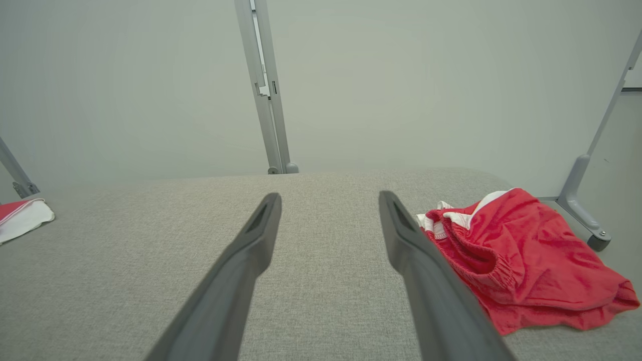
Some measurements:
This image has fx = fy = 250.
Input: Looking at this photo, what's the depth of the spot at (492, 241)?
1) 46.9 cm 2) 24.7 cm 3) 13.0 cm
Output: 2
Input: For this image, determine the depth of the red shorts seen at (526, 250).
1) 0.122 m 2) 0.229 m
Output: 2
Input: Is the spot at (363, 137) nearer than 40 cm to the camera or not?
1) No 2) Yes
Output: 1
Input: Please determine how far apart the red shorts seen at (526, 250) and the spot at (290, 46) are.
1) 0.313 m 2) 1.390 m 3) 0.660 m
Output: 3
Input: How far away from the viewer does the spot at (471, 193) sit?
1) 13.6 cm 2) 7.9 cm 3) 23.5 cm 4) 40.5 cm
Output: 4
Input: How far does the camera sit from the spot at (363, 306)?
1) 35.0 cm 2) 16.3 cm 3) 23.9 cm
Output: 3
